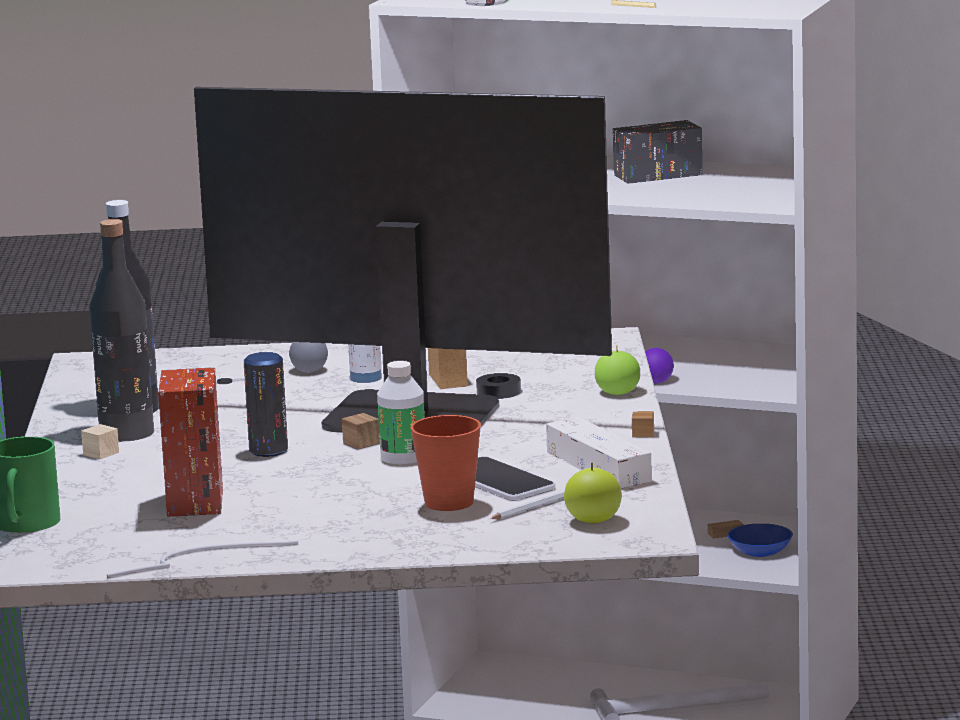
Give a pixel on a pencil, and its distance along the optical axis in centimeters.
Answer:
(528, 506), 408.0 centimeters

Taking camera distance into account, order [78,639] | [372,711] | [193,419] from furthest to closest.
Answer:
[78,639], [372,711], [193,419]

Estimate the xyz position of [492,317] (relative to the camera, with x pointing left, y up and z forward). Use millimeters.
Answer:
(-17, 58, 4394)

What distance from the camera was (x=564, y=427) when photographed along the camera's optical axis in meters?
4.273

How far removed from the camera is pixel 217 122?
442.2cm

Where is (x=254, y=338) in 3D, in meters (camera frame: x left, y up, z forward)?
(0.315, 0.030, 4.502)

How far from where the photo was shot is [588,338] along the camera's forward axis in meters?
4.364

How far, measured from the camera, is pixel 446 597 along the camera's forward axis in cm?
554.2

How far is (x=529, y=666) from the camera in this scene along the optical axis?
562.1 cm

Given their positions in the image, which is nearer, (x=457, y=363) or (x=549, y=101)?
(x=549, y=101)

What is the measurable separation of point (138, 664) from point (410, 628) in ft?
1.989

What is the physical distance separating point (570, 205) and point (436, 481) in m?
0.465

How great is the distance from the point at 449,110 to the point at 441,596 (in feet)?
4.613

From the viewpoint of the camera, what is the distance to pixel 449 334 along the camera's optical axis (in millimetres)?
4419

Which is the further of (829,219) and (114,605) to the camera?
(114,605)

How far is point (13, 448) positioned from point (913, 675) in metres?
2.005

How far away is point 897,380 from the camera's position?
7165 mm

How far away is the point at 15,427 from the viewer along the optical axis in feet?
22.076
